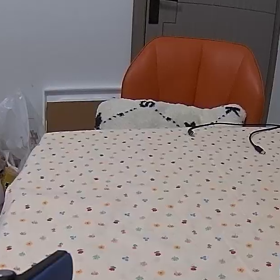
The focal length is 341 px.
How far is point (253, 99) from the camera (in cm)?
105.9
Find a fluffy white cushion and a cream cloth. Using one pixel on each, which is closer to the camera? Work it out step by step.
Fluffy white cushion: at (171, 113), depth ≈ 106.9 cm
Cream cloth: at (145, 197), depth ≈ 49.1 cm
Compare the depths: 49.1 < 106.9
Closer to the camera: cream cloth
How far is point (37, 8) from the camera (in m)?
1.560
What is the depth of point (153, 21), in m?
1.736
